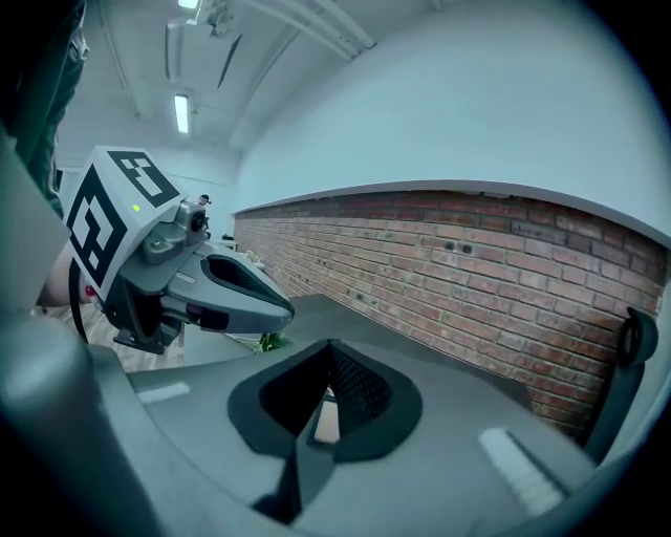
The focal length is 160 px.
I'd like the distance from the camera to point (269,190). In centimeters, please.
I'd say 158.5cm.
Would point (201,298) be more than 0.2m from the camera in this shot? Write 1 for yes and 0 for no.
0
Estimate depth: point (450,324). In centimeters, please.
It's about 53.2cm away.
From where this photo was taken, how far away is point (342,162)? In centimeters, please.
That's 81.7cm.
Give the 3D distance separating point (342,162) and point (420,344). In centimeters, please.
That's roughly 100.9cm.
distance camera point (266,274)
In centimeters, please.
Approximately 183.3cm.
